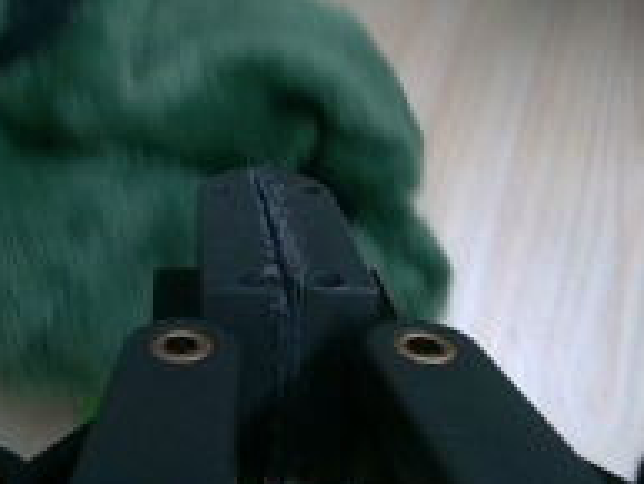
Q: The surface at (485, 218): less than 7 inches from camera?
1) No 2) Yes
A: 1
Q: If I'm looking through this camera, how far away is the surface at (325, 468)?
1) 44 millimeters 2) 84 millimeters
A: 2
